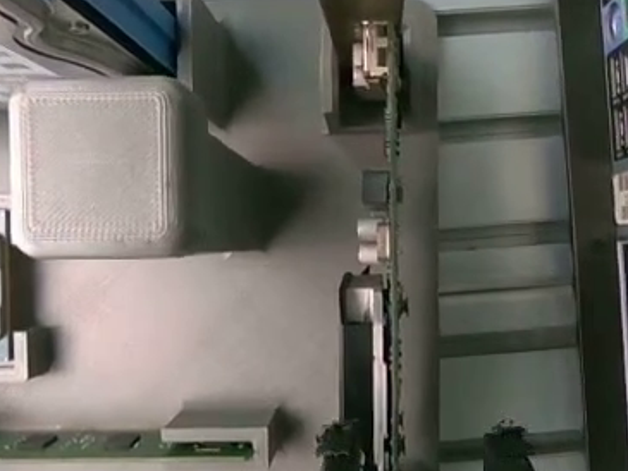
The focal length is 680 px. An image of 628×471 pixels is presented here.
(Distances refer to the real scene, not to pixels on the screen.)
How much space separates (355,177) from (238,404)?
3.67 inches

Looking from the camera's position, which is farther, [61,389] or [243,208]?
[61,389]

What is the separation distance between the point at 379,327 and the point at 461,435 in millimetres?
101

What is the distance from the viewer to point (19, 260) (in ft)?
0.823

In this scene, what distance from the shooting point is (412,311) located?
243mm

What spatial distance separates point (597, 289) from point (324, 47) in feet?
0.406

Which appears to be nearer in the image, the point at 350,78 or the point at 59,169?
the point at 59,169

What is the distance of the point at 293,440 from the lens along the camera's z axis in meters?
0.248

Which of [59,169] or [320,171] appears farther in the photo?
[320,171]

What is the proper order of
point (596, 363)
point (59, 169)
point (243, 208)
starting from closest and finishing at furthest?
point (59, 169) < point (243, 208) < point (596, 363)

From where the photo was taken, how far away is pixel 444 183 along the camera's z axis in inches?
9.81

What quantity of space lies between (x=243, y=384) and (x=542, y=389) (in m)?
0.111

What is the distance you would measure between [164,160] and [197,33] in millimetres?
121

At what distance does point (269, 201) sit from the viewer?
249 millimetres

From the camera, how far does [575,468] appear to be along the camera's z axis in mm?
242

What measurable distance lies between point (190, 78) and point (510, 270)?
5.14 inches

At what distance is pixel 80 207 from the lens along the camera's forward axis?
0.111 meters

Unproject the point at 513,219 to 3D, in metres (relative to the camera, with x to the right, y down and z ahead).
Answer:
(0.074, -0.006, 0.246)

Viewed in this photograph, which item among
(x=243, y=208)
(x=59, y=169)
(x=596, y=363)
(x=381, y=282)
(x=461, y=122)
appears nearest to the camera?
(x=59, y=169)

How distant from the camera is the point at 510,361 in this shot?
24.7cm

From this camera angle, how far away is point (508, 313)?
9.71 inches

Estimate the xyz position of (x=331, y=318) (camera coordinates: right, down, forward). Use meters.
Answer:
(0.007, 0.030, 0.247)

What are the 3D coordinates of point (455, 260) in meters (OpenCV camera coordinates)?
(0.053, 0.009, 0.249)
